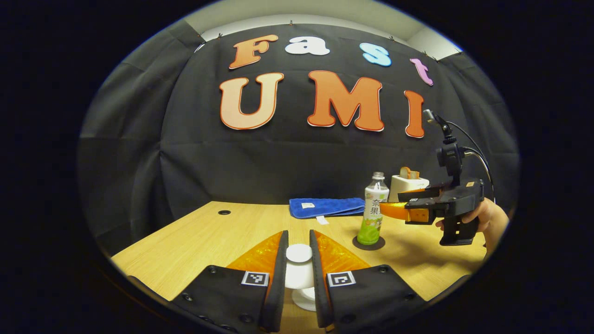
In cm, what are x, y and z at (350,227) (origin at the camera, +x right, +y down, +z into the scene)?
(18.4, 22.6, 45.7)

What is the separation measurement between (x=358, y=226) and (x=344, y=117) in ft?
1.67

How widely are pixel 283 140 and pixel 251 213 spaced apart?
1.258 feet

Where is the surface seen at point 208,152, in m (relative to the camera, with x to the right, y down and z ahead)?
(-0.431, -0.093, 0.626)

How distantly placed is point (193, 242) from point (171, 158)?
0.52 m

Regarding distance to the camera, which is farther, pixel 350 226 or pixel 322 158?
pixel 322 158

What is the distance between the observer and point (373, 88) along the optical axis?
0.55 meters

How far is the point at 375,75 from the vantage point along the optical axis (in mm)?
542

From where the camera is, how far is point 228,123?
0.62m

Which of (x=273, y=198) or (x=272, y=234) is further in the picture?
(x=273, y=198)

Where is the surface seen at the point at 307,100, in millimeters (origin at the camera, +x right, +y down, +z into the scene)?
(47, -350, 599)

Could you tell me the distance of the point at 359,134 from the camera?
615mm

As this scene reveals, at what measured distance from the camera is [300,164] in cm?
65.8

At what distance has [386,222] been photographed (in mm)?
443

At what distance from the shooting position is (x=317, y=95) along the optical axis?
0.58m

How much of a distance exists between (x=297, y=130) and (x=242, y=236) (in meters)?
0.52

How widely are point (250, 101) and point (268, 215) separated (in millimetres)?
584

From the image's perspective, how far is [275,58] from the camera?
554 millimetres

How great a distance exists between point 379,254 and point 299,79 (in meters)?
0.81

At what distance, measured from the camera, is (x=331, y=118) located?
1.988 ft
